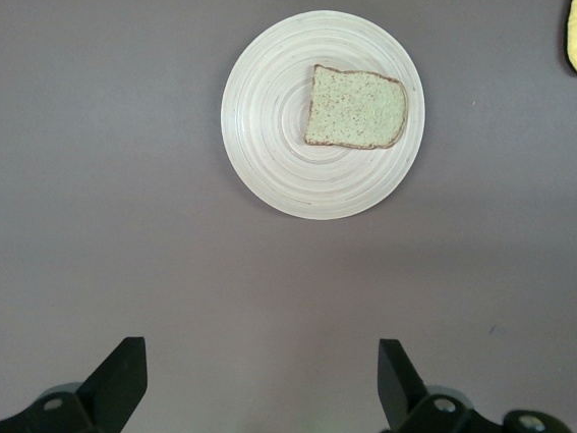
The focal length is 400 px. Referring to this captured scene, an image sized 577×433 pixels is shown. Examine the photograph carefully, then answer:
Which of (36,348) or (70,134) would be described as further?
(36,348)

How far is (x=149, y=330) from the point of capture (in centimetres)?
69.2

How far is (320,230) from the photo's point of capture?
0.655 m

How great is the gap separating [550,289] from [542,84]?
33.4 cm

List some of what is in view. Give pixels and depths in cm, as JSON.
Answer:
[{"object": "plate", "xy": [269, 144], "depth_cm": 61.4}]

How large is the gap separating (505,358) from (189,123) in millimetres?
664

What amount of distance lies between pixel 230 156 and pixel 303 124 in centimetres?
12.4

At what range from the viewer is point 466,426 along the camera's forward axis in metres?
0.098

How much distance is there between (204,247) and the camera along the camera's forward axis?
0.664 m

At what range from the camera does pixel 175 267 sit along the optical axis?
671 mm

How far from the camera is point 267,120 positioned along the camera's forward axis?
0.609 m

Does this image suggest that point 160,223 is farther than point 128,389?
Yes

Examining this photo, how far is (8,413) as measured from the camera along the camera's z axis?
73.1 centimetres

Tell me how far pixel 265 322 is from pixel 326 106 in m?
0.372

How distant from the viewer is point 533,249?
645 mm

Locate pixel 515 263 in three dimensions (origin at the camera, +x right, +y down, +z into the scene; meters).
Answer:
(0.375, 0.078, 0.650)

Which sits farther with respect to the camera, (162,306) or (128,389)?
(162,306)

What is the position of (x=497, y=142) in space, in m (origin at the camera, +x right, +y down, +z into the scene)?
(0.329, -0.117, 0.619)
